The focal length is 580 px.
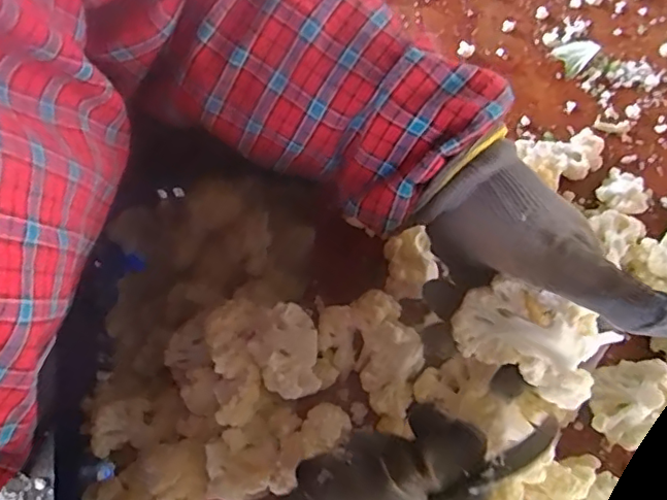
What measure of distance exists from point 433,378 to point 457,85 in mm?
182

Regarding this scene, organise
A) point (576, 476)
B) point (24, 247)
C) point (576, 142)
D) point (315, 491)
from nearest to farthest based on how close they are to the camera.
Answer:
point (24, 247) < point (315, 491) < point (576, 476) < point (576, 142)

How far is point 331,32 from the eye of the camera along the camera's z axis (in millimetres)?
275

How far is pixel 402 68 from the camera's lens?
266 mm

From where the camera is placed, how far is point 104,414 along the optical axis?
40.8 cm

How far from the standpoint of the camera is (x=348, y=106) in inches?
10.87

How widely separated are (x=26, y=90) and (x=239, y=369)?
0.668ft

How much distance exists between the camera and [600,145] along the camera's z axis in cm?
42.2

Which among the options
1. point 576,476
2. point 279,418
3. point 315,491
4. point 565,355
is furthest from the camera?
point 279,418

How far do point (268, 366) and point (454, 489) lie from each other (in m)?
0.145

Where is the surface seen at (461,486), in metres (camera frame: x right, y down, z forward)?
(0.054, 0.100, 0.244)

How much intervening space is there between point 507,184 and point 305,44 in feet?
0.379

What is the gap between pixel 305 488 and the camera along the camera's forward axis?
23.9 cm

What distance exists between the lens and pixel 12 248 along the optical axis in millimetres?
201

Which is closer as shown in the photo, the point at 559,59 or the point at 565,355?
the point at 565,355

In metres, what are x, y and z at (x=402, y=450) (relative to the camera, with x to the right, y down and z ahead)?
(0.030, 0.087, 0.249)

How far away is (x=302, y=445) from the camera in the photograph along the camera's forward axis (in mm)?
338

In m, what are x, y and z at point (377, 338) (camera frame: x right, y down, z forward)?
(0.027, 0.055, 0.355)

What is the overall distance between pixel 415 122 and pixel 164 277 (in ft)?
1.037

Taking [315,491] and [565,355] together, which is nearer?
[315,491]

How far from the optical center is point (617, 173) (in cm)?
41.5

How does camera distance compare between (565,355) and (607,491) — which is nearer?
(565,355)

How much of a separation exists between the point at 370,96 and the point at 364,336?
0.515ft
